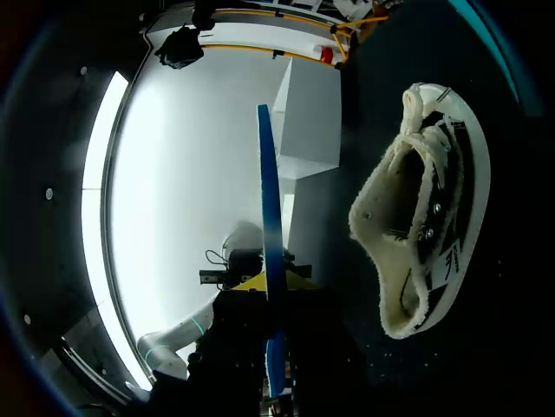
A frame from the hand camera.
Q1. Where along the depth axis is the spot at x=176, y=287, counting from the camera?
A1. around 1518 mm

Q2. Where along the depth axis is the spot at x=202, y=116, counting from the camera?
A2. around 1471 mm

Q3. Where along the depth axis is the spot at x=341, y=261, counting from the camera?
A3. around 343 mm

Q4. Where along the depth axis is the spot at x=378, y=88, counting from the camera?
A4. around 244 mm

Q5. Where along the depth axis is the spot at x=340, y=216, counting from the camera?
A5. around 373 mm

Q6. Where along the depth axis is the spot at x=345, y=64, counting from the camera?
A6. around 356 mm

